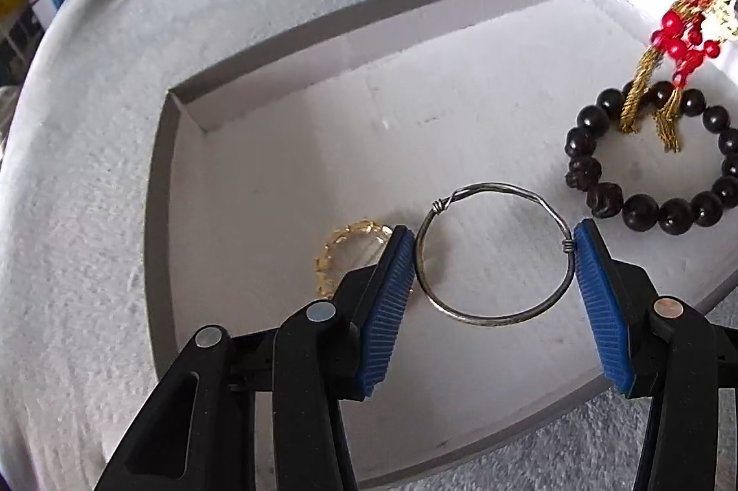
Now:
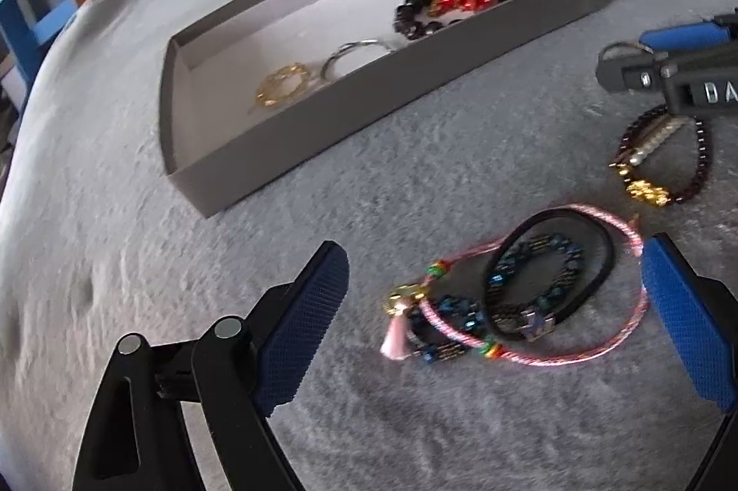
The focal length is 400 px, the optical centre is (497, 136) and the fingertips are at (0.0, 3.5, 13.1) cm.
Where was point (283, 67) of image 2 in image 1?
[354, 222]
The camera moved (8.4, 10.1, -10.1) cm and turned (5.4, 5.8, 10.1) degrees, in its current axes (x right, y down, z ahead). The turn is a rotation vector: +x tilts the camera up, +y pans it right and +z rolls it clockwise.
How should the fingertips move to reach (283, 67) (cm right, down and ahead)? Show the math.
Match in image 1: (354, 222)
Lens distortion: significant, but it mostly cancels in the depth
Corrected for the turn = (354, 222) rotated by (-5.4, -5.8, -10.1) degrees = (324, 296)
Shift in y = 296 - 67 = 229 px
Pixels from centre = 296 - 136 = 160 px
Depth = (focal length × move down - pixels from centre × move ahead) / shift = (400 × 10.1 - 160 × (-10.1)) / 229 = (4040 - (-1616)) / 229 = 5656 / 229 = 24.7 cm
Right of the camera ≈ -14.9 cm
Down from the camera ≈ -4.8 cm
Offset = (right, down, depth) - fingertips = (-14.9, -4.8, 24.7) - (0.0, 3.5, 13.1) = (-14.9, -8.3, 11.6) cm
Between the fingers? no
